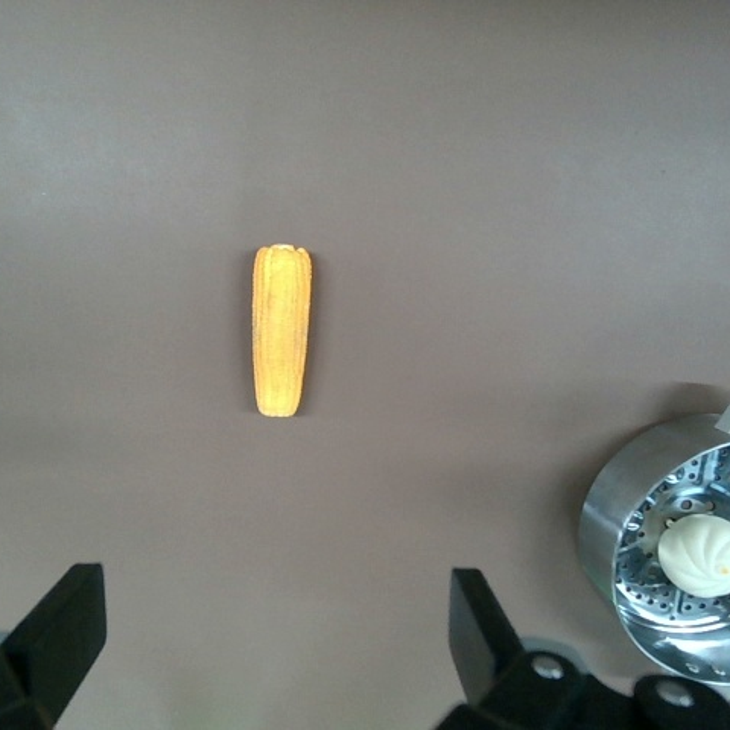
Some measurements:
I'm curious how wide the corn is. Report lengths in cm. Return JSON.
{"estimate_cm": 4.8}
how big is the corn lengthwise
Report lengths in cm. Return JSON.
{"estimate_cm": 15.4}
